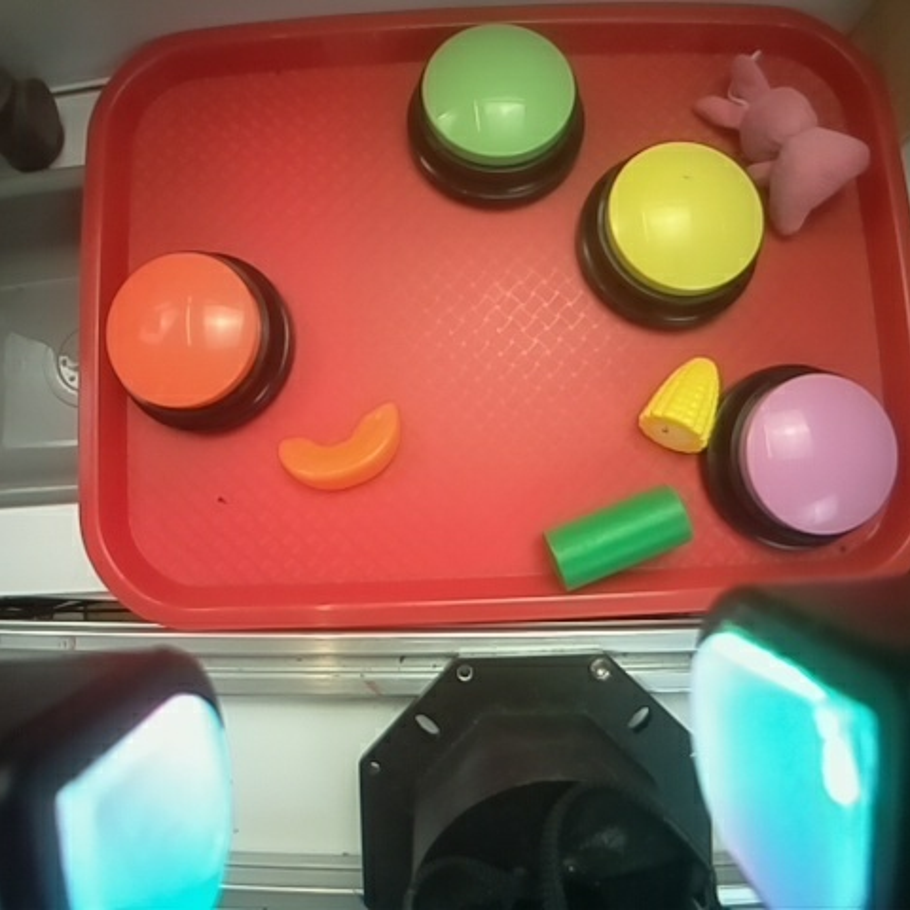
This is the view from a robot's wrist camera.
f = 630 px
<question>Is the large orange button's width bigger than 10 cm?
(a) Yes
(b) No</question>
<answer>(b)</answer>
